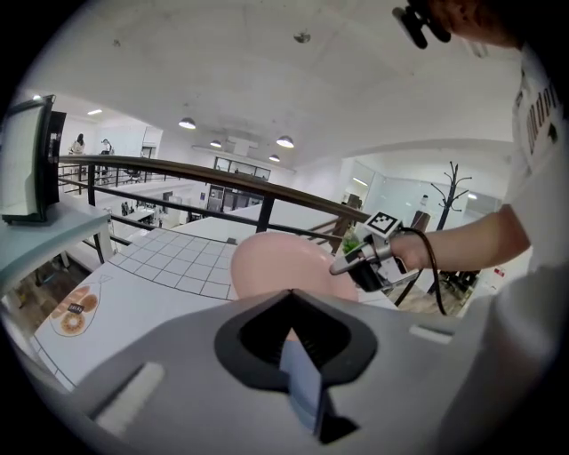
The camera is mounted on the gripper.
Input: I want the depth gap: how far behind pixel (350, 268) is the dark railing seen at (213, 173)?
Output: 32.9 centimetres.
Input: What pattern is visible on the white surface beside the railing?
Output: It bears a grid of dark lines forming light squares.
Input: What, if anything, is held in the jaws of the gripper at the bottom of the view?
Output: Nothing visible.
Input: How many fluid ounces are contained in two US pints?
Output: Two US pints contain 32 US fluid ounces.
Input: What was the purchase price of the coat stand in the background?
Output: The photo cannot show that.
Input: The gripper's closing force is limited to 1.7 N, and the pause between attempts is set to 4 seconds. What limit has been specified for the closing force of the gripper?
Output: The closing force is limited to 1.7 N.
